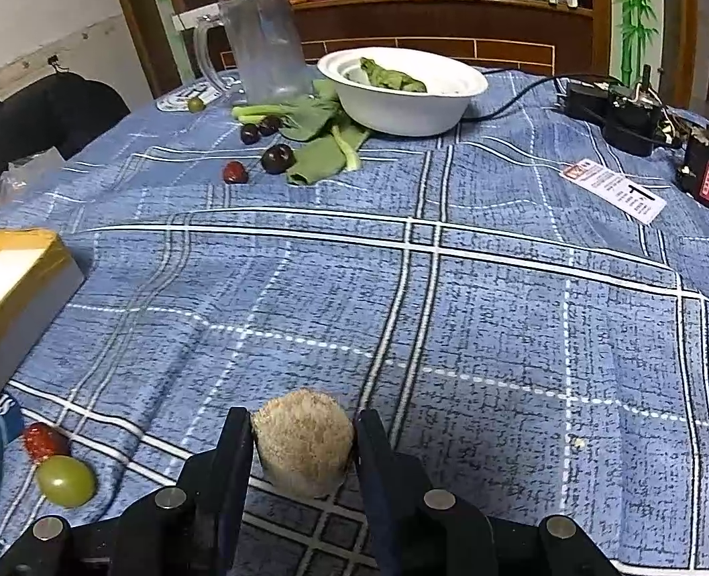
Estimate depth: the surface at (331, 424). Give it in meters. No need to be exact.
0.11 meters
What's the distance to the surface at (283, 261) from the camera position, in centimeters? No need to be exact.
24 centimeters
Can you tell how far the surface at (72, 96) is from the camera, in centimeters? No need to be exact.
100 centimeters
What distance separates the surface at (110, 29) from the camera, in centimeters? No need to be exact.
123 centimeters
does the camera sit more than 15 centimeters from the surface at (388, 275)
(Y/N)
Y
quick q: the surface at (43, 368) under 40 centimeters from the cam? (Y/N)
Y
